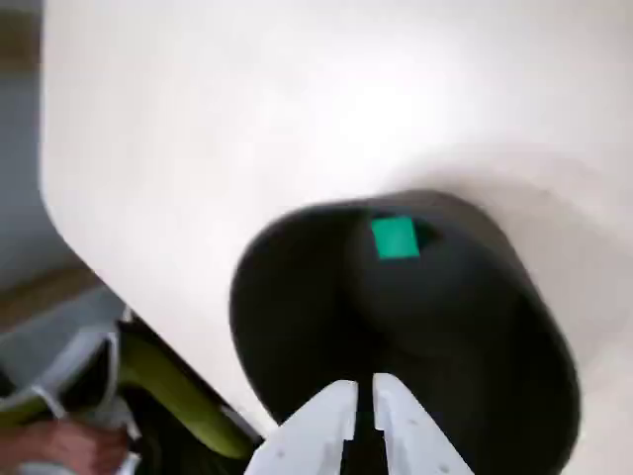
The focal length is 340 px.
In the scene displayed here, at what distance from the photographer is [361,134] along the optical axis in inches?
8.63

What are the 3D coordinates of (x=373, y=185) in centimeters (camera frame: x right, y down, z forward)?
(5.5, -4.9, 22.4)

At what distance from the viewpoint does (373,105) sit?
8.27 inches

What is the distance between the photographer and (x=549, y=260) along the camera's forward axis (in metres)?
0.186

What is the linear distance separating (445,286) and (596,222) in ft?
0.276

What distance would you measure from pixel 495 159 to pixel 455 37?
6.6 cm

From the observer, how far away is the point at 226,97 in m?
0.277

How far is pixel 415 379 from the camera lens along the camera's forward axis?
243 millimetres

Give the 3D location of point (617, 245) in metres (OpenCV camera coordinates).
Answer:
(0.163, -0.007, 0.168)

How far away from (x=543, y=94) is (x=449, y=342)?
0.157 meters

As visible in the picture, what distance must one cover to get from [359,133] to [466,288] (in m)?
0.121

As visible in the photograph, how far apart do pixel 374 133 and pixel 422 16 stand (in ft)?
0.204

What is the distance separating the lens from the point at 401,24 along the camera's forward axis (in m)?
0.190

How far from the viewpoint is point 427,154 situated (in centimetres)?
20.1

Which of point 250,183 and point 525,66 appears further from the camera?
point 250,183

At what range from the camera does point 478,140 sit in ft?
0.606

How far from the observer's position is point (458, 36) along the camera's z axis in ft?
0.579

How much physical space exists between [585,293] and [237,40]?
274 millimetres

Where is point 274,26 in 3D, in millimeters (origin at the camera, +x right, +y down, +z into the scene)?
(-10, -159, 234)

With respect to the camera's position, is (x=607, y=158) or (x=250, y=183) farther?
(x=250, y=183)

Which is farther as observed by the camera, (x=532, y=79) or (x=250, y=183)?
(x=250, y=183)
